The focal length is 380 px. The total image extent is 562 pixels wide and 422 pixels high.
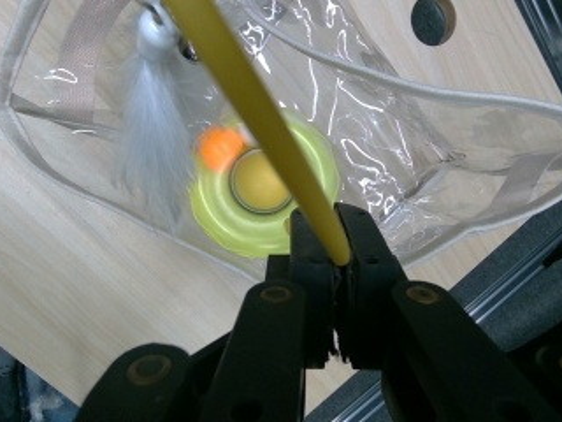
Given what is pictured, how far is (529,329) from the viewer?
4.098 feet

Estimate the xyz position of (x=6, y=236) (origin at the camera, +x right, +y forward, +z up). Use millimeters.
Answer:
(-241, 342, -22)

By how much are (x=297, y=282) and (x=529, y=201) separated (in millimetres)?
198

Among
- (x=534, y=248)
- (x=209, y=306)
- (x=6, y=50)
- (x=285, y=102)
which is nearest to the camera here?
(x=6, y=50)

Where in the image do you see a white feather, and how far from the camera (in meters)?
(148, 139), 0.338 meters

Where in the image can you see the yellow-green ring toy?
(262, 189)

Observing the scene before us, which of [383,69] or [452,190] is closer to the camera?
[383,69]

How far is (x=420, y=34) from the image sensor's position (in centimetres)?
37.9

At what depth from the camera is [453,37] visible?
38.0cm

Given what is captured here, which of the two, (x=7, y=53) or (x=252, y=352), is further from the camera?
(x=7, y=53)

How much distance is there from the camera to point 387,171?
39.1 centimetres

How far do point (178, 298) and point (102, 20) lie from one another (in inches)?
9.68

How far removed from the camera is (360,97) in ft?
1.225

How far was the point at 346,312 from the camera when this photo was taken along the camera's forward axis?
0.082 metres

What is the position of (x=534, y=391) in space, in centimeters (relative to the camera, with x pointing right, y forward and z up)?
(3.3, 4.8, -2.3)

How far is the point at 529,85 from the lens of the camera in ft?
1.323

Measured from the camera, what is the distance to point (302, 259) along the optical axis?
0.082 metres

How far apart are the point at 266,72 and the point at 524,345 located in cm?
136.1

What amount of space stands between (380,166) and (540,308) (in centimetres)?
120.4

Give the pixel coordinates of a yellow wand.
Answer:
(252, 97)
